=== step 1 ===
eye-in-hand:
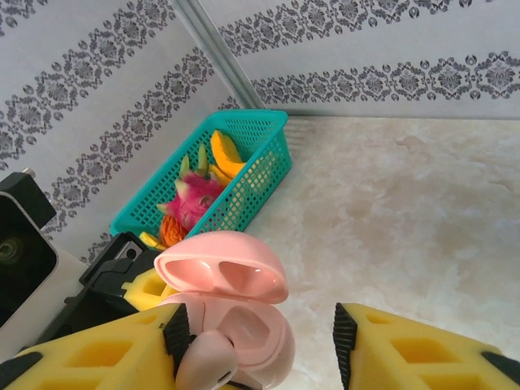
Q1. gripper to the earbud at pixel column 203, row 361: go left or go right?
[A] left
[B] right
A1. A

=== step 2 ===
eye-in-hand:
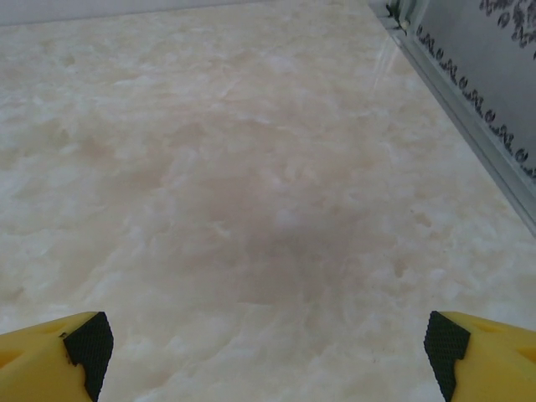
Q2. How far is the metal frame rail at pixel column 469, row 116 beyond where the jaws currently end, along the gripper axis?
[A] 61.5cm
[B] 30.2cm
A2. B

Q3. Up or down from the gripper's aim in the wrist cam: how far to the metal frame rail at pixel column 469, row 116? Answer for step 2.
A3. 0.2cm up.

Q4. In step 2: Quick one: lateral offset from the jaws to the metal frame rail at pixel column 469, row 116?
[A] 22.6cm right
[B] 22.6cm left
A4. A

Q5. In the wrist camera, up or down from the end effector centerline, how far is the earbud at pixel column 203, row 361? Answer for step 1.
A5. 0.3cm down.

